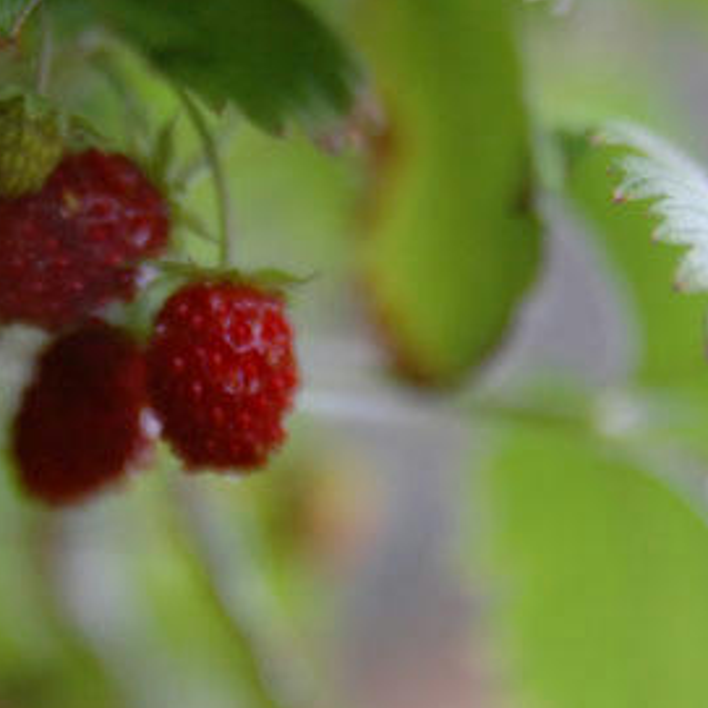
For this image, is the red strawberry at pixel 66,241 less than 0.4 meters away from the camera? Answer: Yes.
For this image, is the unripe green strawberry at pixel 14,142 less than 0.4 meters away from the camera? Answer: Yes.
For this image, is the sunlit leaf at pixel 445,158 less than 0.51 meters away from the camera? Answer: Yes.
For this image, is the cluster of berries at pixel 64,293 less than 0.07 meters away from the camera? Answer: No.
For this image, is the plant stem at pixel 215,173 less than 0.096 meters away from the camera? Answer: No.
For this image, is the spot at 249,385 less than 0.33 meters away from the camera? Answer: Yes.
